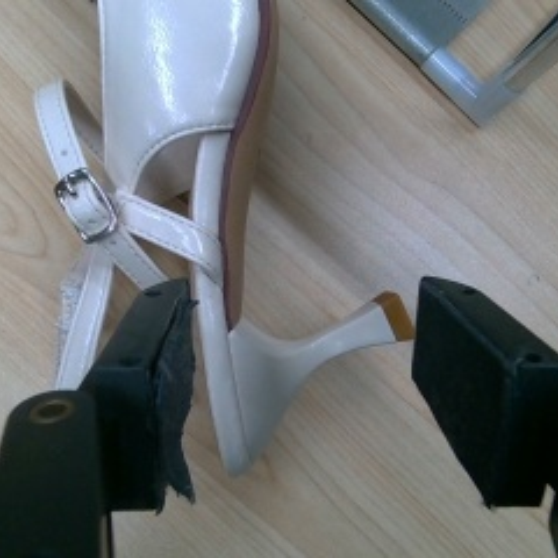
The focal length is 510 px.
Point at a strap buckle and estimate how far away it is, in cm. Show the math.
Pixel: (87, 203)
Edges: (67, 173), (107, 236)
Size in pixels = sqrt((107 - 67)**2 + (236 - 173)**2) = 75 px
Actual size ~ 1.9 cm
Depth = focal length * actual size / size in pixels = 510 * 1.9 / 75 = 12.9 cm
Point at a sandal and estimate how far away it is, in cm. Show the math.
Pixel: (189, 52)
Edges: (102, 45), (270, 437)
Size in pixels = sqrt((270 - 102)**2 + (437 - 45)**2) = 426 px
Actual size ~ 11.8 cm
Depth = focal length * actual size / size in pixels = 510 * 11.8 / 426 = 14.1 cm
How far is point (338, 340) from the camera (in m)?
0.157
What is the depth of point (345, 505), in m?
0.184
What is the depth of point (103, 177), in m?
0.135
